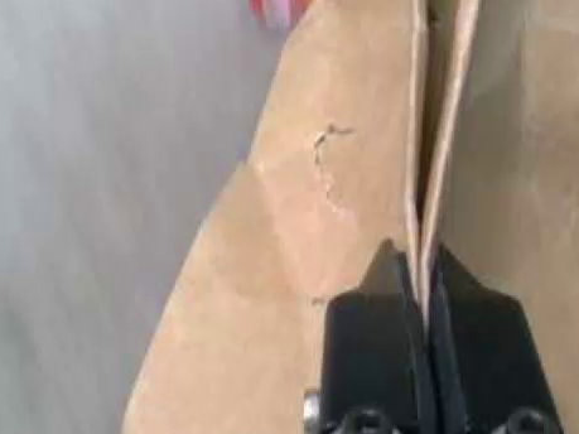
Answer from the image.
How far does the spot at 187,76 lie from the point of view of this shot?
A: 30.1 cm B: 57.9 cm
A: 30.1 cm
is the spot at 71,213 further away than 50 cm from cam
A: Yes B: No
B: No
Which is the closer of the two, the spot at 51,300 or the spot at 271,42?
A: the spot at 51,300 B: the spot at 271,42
A: the spot at 51,300
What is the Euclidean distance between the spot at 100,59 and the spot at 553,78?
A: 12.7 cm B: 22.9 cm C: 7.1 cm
B: 22.9 cm
